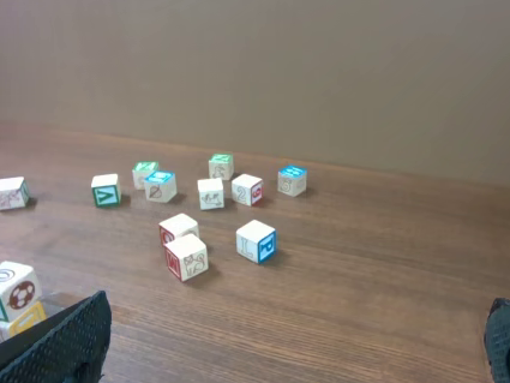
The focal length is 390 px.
Query: From the viewpoint of someone standing in front of the camera but facing toward the lens, on which side, right or left, does the blue-faced cube @ 256,234 sit relative to the pale cube @ 5,289?
1. right 2. left
Result: 2
Query: If the camera were centred on the pale cube @ 5,289 and should pan to centre the blue-faced cube @ 256,234, which pan direction would be an error, left or right?
1. left 2. right
Result: 1
